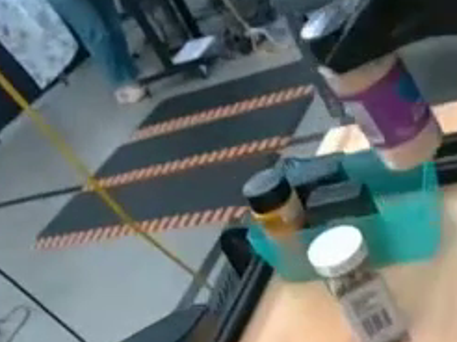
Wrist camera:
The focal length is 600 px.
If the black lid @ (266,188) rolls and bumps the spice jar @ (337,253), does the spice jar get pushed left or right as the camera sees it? right
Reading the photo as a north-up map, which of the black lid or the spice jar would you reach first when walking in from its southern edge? the spice jar
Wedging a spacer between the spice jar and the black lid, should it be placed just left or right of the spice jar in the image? left
